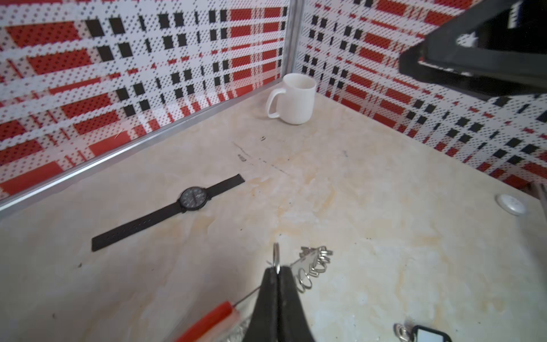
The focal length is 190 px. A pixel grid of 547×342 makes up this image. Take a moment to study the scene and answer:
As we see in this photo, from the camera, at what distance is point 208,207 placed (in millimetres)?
310

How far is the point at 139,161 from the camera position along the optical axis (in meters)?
0.350

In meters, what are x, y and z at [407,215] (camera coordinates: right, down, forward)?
(0.238, 0.078, 0.353)

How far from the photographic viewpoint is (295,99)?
1.445 feet

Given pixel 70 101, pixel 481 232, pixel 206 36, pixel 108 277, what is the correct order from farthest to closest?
pixel 206 36, pixel 481 232, pixel 70 101, pixel 108 277

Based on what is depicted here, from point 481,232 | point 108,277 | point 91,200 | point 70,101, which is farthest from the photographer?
point 481,232

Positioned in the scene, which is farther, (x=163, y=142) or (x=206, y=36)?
(x=206, y=36)

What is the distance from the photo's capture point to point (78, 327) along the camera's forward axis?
0.660 ft

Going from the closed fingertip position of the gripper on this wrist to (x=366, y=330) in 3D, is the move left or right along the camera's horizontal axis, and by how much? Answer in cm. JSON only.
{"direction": "right", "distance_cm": 10.7}

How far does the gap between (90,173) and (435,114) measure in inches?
30.98

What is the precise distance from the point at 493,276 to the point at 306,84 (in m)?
0.472

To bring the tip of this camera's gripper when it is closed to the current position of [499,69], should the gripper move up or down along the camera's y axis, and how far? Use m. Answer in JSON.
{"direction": "up", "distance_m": 0.102}

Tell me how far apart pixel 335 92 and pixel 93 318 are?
2.355 feet

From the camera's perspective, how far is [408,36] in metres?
0.475

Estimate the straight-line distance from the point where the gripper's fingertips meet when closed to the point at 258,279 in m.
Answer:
0.180

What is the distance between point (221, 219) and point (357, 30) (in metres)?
0.578

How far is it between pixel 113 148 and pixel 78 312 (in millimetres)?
285

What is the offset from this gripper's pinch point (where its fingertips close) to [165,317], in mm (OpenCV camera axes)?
(-125, 104, 122)

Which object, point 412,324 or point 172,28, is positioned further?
point 172,28

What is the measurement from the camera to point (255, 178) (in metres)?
0.359

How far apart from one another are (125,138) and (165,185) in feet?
0.566

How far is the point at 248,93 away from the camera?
60.5 centimetres

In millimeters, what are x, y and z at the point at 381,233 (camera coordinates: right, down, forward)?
(173, 100, 321)

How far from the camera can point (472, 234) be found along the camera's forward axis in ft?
1.129

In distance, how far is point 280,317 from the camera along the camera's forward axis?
6.6cm

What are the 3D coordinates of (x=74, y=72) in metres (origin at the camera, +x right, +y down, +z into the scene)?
(-0.315, -0.140, 0.297)
